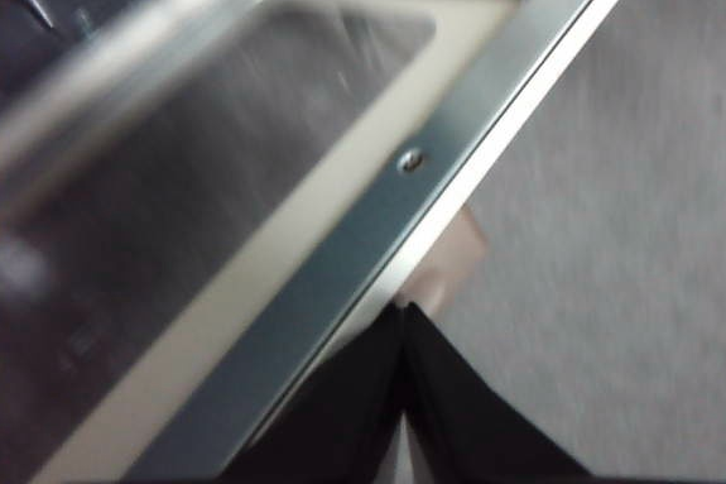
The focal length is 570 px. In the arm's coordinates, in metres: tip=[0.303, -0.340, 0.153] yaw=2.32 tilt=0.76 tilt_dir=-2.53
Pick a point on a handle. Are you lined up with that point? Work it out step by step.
Handle: pixel (451, 258)
Going straight down, the gripper lands at: (368, 368)
Error right in the image ~ 0.009 m
Error up in the image ~ 0.013 m
Image right, in the arm's axes = (cos(yaw), sin(yaw)) = (cos(2.32), sin(2.32)) = (-0.681, 0.732)
Image up, in the arm's axes = (-sin(yaw), cos(yaw)) = (-0.732, -0.681)
Move = error right * image right + error up * image up = 0.009 * (-0.681, 0.732) + 0.013 * (-0.732, -0.681) = (-0.016, -0.002) m
Target = tip + move = (0.303, -0.340) + (-0.016, -0.002) = (0.287, -0.342) m
Length of the move = sqrt((-0.016)**2 + (-0.002)**2) = 0.016 m
Lined up (within 0.02 m)? 0.016 < 0.02, so yes
